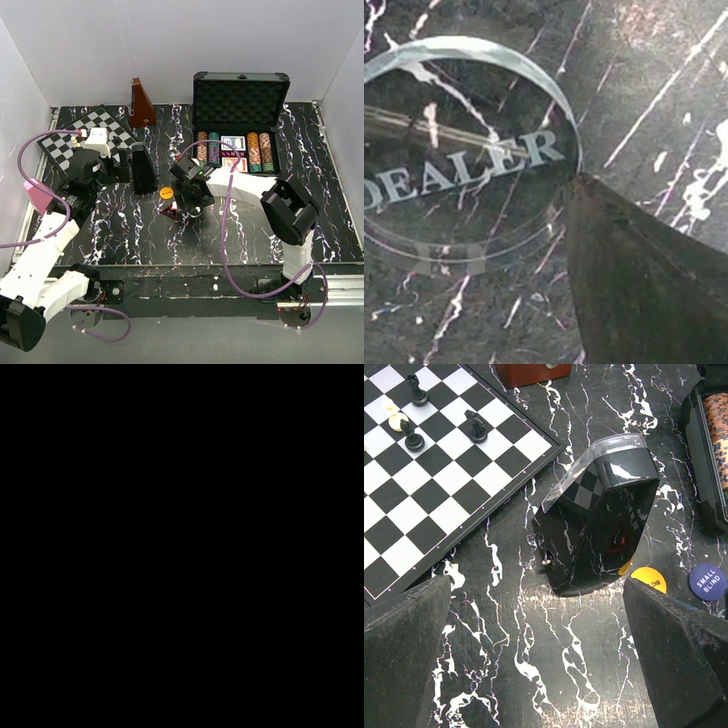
Operator: Could you estimate how far pixel (611, 213) is from the camera (cm)? Round it. Leave out the unit.
Robot: 12
Operator: Find the distance between pixel (377, 352) and the camera. [cm] Round it. Leave out the unit.
Robot: 19
Operator: Give me the depth of pixel (548, 247). [cm] Round it. Leave out the unit.
Robot: 18
Operator: Please tell me the depth of pixel (382, 318) as seen from the camera. [cm] Round it. Leave out the unit.
Robot: 19
